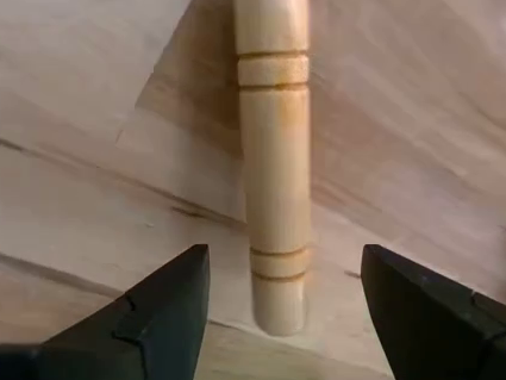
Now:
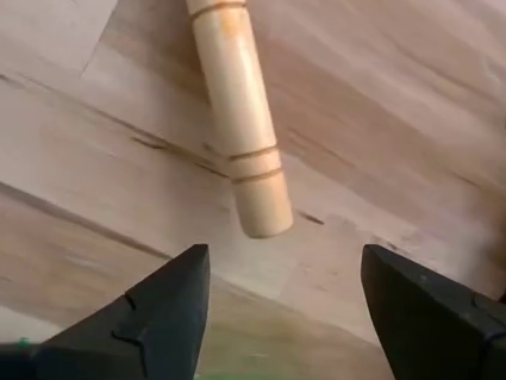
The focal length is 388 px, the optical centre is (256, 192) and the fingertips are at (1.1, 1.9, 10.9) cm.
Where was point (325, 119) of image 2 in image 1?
[380, 179]
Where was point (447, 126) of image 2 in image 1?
[505, 183]
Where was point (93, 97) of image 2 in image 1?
[127, 165]
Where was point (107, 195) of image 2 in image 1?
[140, 266]
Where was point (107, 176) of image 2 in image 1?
[140, 247]
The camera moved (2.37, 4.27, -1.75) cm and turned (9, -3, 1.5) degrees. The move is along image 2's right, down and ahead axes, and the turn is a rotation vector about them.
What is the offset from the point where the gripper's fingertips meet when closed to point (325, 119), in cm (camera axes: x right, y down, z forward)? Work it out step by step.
Match in image 1: (380, 179)
Lens distortion: small
With the camera's turn undone = (380, 179) rotated by (-9, 3, -1.5) degrees = (404, 237)
Shift in y = 237 - 119 = 118 px
Pixels from centre = 237 - 192 = 45 px
Depth = (focal length * move down - pixels from centre * move ahead) / shift = (388 * 4.27 - 45 * (-1.75)) / 118 = (1656.76 - (-78.75)) / 118 = 1735.51 / 118 = 14.7 cm
Right of the camera = (x - centre x) * depth / focal length = (325 - 256) * 14.7 / 388 = 2.6 cm
Down from the camera = (y - centre y) * depth / focal length = (119 - 192) * 14.7 / 388 = -2.8 cm
Offset = (right, down, depth) - fingertips = (2.6, -2.8, 14.7) - (1.1, 1.9, 10.9) = (1.5, -4.7, 3.8) cm
Would the fingertips close on that exact spot? no
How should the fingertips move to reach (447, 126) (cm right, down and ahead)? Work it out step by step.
Match in image 1: (505, 183)
Lens distortion: small
With the camera's turn undone = (505, 183) rotated by (-9, 3, -1.5) degrees = (537, 238)
Shift in y = 238 - 126 = 112 px
Pixels from centre = 238 - 192 = 46 px
Depth = (focal length * move down - pixels from centre * move ahead) / shift = (388 * 4.27 - 46 * (-1.75)) / 112 = (1656.76 - (-80.5)) / 112 = 1737.26 / 112 = 15.5 cm
Right of the camera = (x - centre x) * depth / focal length = (447 - 256) * 15.5 / 388 = 7.6 cm
Down from the camera = (y - centre y) * depth / focal length = (126 - 192) * 15.5 / 388 = -2.6 cm
Offset = (right, down, depth) - fingertips = (7.6, -2.6, 15.5) - (1.1, 1.9, 10.9) = (6.5, -4.5, 4.6) cm
Would the fingertips close on that exact spot? no
